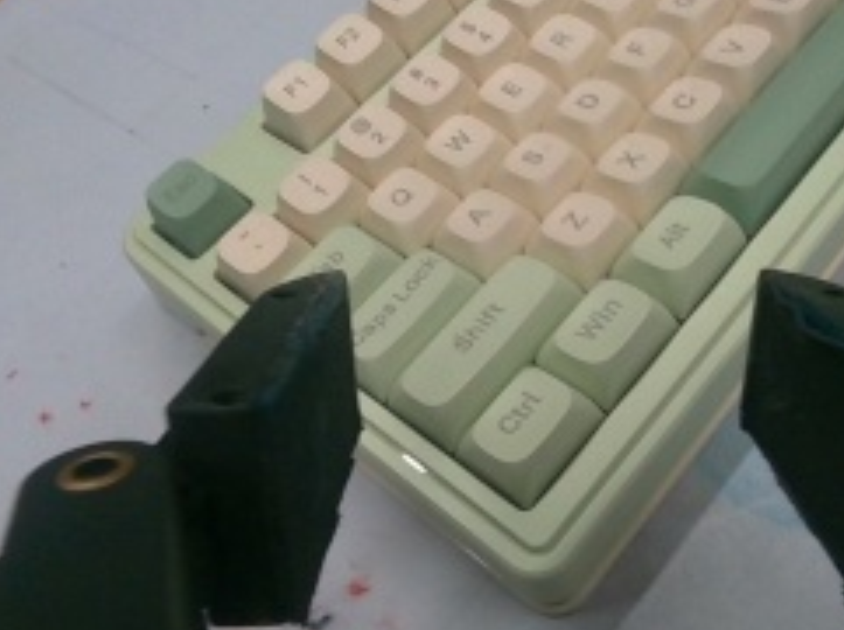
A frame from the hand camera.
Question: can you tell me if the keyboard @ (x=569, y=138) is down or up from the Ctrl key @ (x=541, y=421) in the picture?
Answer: Up

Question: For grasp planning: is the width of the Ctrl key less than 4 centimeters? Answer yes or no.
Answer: Yes

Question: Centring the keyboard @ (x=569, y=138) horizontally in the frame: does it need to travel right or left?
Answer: Left

